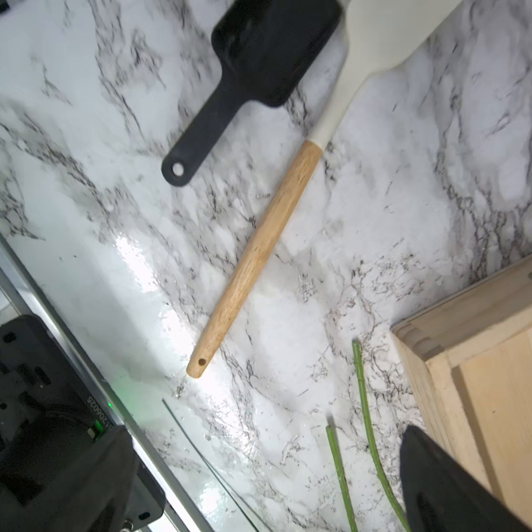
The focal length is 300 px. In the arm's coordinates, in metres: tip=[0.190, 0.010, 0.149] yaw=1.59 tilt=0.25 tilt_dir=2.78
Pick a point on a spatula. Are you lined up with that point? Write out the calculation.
Spatula: at (262, 248)
Where the gripper would land: (243, 304)
Gap right in the picture ~ 0.013 m
Gap up in the picture ~ 0.038 m
Picture right, in the arm's axes = (cos(yaw), sin(yaw)) = (cos(1.59), sin(1.59)) = (-0.019, 1.000)
Picture up, in the arm's axes = (-sin(yaw), cos(yaw)) = (-1.000, -0.019)
Move = gap right * picture right + gap up * picture up = 0.013 * (-0.019, 1.000) + 0.038 * (-1.000, -0.019) = (-0.038, 0.012) m
Target = tip + move = (0.190, 0.010) + (-0.038, 0.012) = (0.152, 0.022) m
Distance to move = sqrt((-0.038)**2 + 0.012**2) = 0.040 m
Lined up (within 0.02 m)? 0.040 >= 0.02, so no
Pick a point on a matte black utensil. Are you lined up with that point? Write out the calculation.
Matte black utensil: at (240, 78)
Where the gripper would land: (243, 304)
Gap right in the picture ~ 0.000 m
Gap up in the picture ~ 0.133 m
Picture right, in the arm's axes = (cos(yaw), sin(yaw)) = (cos(1.59), sin(1.59)) = (-0.019, 1.000)
Picture up, in the arm's axes = (-sin(yaw), cos(yaw)) = (-1.000, -0.019)
Move = gap right * picture right + gap up * picture up = 0.000 * (-0.019, 1.000) + 0.133 * (-1.000, -0.019) = (-0.133, -0.003) m
Target = tip + move = (0.190, 0.010) + (-0.133, -0.003) = (0.057, 0.007) m
Distance to move = sqrt((-0.133)**2 + (-0.003)**2) = 0.133 m
Lined up (within 0.02 m)? 0.133 >= 0.02, so no
